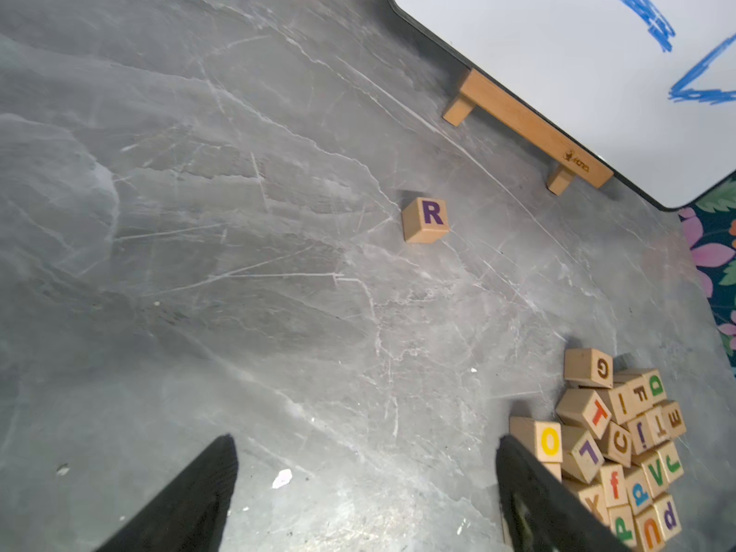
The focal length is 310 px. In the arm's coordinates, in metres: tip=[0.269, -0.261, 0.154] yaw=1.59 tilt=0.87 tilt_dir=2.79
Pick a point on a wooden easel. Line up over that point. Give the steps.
Wooden easel: pixel (480, 93)
Going straight down, the gripper lands at: (293, 415)
Offset right in the image ≈ 0.150 m
Offset up in the image ≈ 0.272 m
Image right, in the arm's axes = (cos(yaw), sin(yaw)) = (cos(1.59), sin(1.59)) = (-0.019, 1.000)
Image up, in the arm's axes = (-sin(yaw), cos(yaw)) = (-1.000, -0.019)
Move = offset right × image right + offset up × image up = 0.150 × (-0.019, 1.000) + 0.272 × (-1.000, -0.019) = (-0.275, 0.145) m
New position = tip + move = (0.269, -0.261) + (-0.275, 0.145) = (-0.006, -0.116) m
Length of the move = √((-0.275)² + 0.145²) = 0.311 m
Already lined up (within 0.02 m)? 0.311 ≥ 0.02, so no
